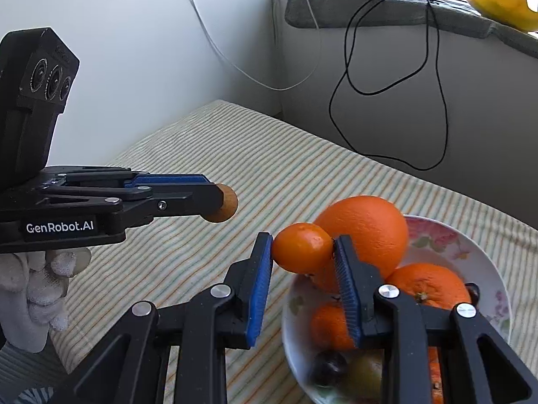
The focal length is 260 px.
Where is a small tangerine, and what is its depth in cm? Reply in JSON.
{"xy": [302, 253], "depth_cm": 10.9}
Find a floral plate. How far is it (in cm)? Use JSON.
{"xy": [486, 272], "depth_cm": 16.5}
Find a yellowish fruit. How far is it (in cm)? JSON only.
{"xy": [364, 373], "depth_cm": 11.8}
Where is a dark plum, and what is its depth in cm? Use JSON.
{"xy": [329, 368], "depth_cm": 11.7}
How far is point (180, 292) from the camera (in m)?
0.20
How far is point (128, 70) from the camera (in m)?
0.34
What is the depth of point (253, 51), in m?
0.54
